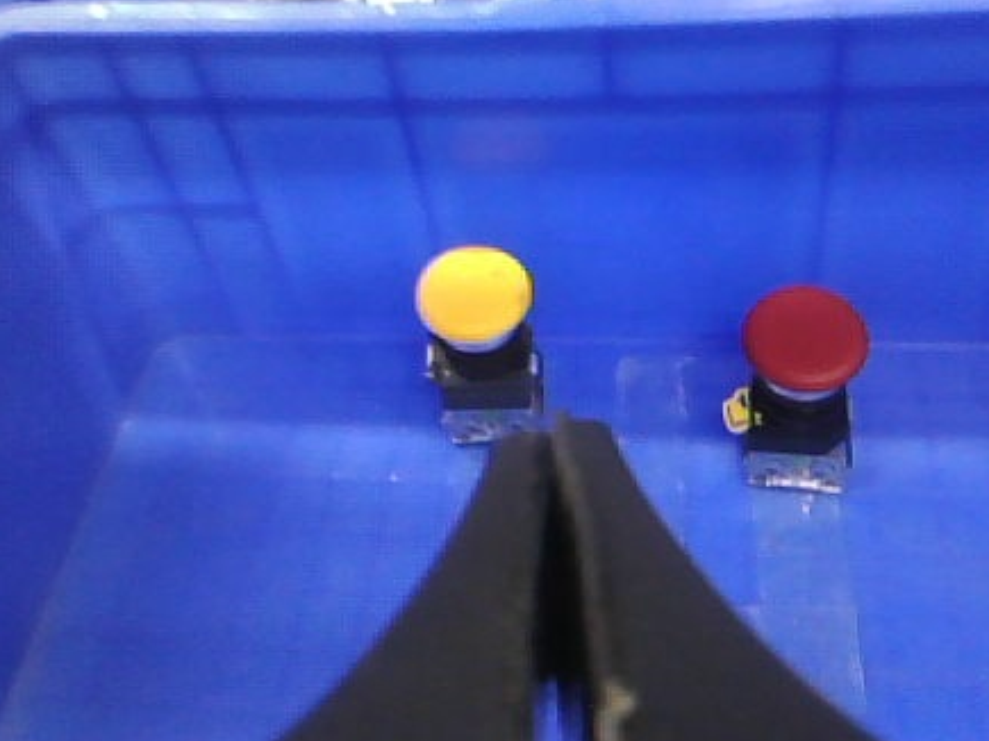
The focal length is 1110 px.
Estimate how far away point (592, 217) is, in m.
0.376
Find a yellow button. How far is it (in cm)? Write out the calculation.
Position in the image: (476, 289)
Endpoints: (417, 295), (533, 295)
Size in the image = 533 - 417 = 116 px
True size ≈ 3.7 cm
Depth = focal length · true size / size in the image = 1110 · 3.7 / 116 = 35.4 cm
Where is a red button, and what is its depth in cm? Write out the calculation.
Position in the image: (803, 335)
Endpoints: (744, 338), (867, 338)
Size in the image = 867 - 744 = 123 px
True size ≈ 3.6 cm
Depth = focal length · true size / size in the image = 1110 · 3.6 / 123 = 32.5 cm
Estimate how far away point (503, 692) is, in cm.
7.0
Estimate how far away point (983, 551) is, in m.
0.355
